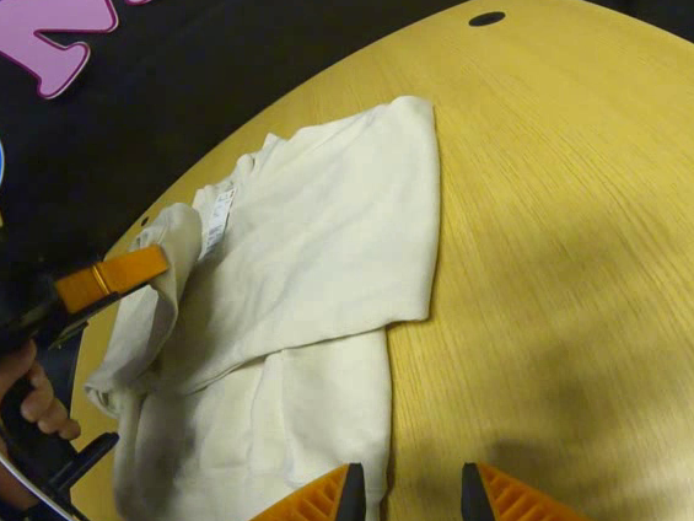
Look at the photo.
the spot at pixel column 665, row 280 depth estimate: 15.9 cm
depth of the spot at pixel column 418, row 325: 24.4 cm
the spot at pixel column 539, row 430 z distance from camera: 16.2 cm
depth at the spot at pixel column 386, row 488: 18.6 cm
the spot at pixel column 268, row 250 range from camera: 37.1 cm
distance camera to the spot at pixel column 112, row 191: 71.8 cm
